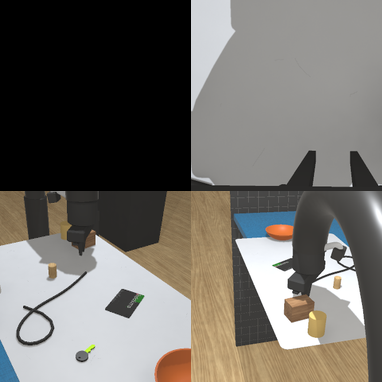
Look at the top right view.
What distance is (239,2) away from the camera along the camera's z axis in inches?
5.47

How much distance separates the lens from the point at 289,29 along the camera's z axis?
13.5 cm

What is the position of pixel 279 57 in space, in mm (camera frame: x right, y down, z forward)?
(-4, -23, 141)

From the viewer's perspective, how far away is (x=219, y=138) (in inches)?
6.42

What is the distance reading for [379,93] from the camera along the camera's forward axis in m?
0.131

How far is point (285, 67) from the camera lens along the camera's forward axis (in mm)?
141

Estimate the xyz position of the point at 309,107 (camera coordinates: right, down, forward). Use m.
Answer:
(0.014, 0.007, 0.144)

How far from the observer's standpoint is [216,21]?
14.5 cm

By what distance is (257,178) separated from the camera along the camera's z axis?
164 mm

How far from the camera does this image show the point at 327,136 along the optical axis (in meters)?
0.145

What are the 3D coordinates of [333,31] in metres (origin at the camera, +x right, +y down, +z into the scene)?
(0.027, -0.036, 0.129)

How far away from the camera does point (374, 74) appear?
5.08 inches

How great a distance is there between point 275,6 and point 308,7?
0.019m
